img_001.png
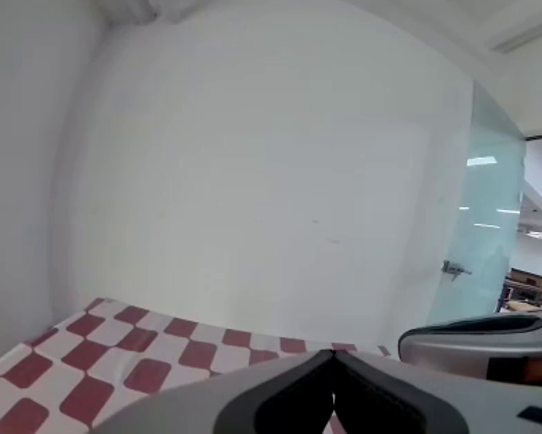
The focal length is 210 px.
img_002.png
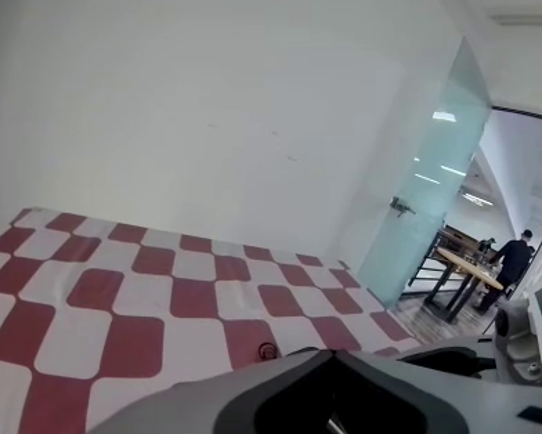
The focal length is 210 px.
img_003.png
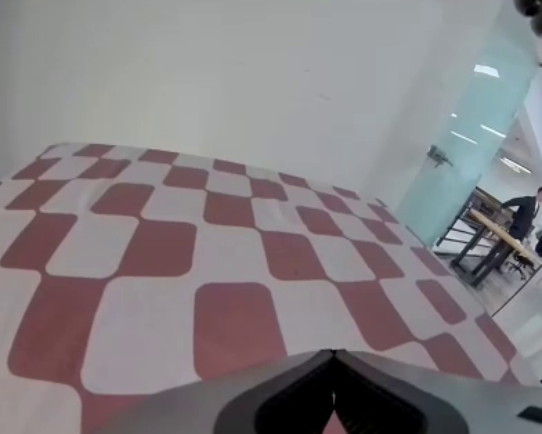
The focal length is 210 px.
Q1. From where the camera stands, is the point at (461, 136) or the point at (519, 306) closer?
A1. point at (461, 136)

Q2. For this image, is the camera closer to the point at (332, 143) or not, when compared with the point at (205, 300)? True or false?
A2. false

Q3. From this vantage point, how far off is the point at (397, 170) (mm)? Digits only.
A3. 1162

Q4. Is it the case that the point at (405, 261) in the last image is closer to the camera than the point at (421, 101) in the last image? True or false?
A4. true

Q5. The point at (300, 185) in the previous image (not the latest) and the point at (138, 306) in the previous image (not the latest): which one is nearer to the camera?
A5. point at (138, 306) in the previous image (not the latest)

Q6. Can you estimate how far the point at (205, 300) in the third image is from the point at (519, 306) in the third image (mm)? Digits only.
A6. 3621

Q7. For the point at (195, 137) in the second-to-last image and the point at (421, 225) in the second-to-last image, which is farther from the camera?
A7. point at (421, 225) in the second-to-last image

